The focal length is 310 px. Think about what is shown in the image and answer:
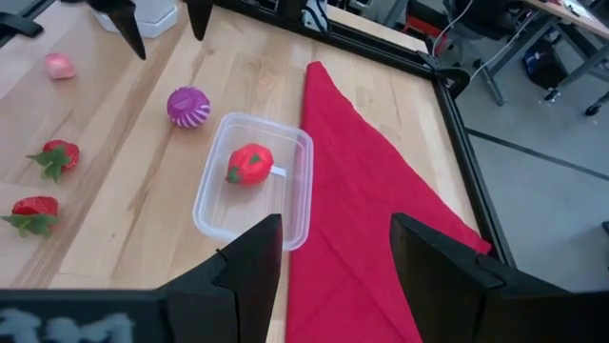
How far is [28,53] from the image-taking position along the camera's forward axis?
401mm

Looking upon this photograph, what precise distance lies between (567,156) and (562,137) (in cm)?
29.3

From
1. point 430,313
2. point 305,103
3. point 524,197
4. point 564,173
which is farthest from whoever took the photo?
point 564,173

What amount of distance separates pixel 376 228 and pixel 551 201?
2.462 meters

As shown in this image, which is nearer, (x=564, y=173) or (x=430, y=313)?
(x=430, y=313)

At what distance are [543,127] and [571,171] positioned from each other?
1.689 feet

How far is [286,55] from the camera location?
0.594 meters

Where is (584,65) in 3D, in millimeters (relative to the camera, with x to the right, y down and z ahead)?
(2787, -1083, 3038)

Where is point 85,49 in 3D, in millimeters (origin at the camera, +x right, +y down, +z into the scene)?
(-318, -180, 438)

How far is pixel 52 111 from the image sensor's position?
0.366m

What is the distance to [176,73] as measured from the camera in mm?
469

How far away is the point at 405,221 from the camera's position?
0.313 ft

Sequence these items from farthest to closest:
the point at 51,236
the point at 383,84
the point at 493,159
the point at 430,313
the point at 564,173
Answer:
the point at 564,173
the point at 493,159
the point at 383,84
the point at 51,236
the point at 430,313

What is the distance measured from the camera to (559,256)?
1893 mm

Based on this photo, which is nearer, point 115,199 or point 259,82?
point 115,199

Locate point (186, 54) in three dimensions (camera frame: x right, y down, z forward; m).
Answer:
(-0.196, -0.195, 0.501)

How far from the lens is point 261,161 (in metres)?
0.378

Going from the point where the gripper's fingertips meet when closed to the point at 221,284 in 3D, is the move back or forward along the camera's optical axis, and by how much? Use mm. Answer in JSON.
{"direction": "back", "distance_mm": 51}

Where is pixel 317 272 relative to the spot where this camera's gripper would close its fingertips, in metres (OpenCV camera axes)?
(0.003, 0.097, 0.251)

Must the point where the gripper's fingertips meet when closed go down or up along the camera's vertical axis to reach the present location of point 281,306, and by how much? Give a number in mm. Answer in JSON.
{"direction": "down", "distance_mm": 123}

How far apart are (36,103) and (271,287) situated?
1.434 feet

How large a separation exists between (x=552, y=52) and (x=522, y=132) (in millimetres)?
1435

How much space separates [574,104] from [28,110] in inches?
182.89

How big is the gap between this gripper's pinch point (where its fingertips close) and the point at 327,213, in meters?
0.307

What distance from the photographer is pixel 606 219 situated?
7.573 feet

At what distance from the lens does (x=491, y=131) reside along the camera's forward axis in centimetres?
249.2

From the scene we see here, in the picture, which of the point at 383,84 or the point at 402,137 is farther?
the point at 383,84
